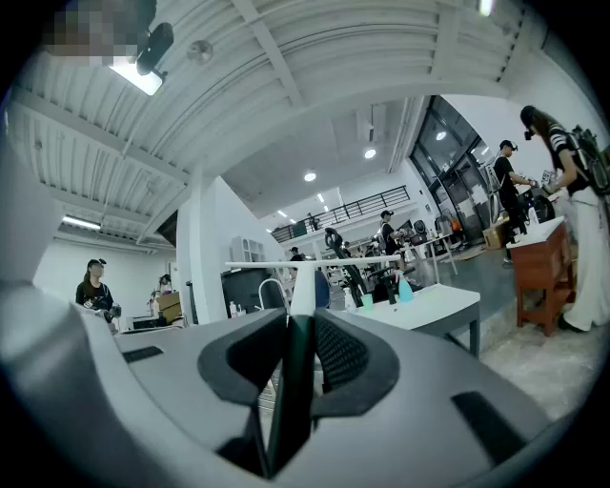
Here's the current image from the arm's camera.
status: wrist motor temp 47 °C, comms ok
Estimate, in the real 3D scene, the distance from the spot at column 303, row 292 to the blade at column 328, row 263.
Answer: Roughly 6 centimetres.
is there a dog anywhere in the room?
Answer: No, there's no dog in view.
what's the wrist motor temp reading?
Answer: 47 °C
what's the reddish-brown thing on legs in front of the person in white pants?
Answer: a small wooden table or cabinet
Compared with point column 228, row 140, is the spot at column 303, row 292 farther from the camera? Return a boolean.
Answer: False
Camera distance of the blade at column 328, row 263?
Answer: Roughly 17 centimetres.
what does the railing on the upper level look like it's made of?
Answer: dark metal
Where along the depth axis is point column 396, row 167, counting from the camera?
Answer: Roughly 550 centimetres.
